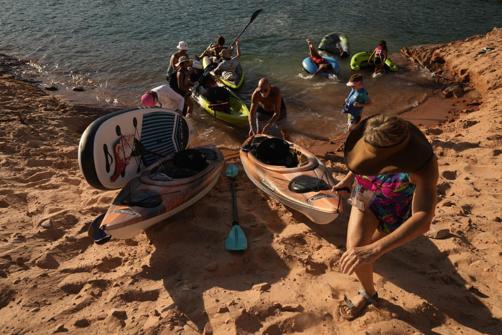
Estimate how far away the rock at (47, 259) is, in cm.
394.2
